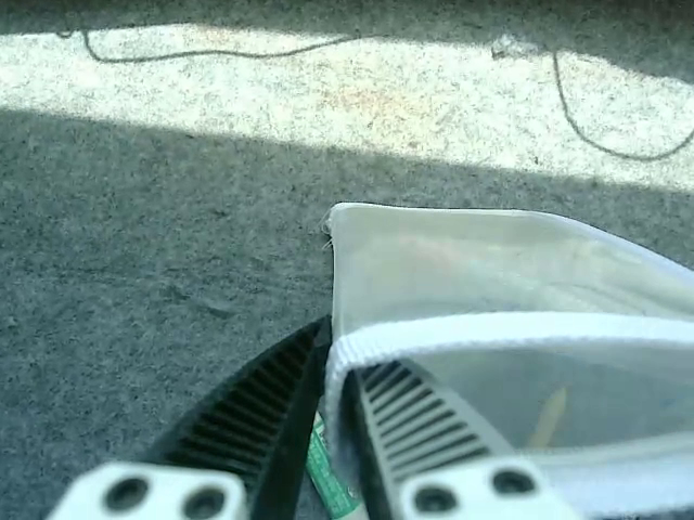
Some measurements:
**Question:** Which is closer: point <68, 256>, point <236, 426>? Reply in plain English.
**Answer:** Point <236, 426> is closer.

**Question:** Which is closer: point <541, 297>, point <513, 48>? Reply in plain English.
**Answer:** Point <541, 297> is closer.

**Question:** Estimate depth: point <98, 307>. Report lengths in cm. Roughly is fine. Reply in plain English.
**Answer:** Point <98, 307> sits about 29 cm away.

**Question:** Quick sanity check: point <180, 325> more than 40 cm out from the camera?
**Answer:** Nope.

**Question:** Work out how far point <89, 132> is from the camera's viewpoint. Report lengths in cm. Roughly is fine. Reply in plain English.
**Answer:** Roughly 31 cm from the viewpoint.

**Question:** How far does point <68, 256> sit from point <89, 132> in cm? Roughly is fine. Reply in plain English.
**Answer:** approx 8 cm

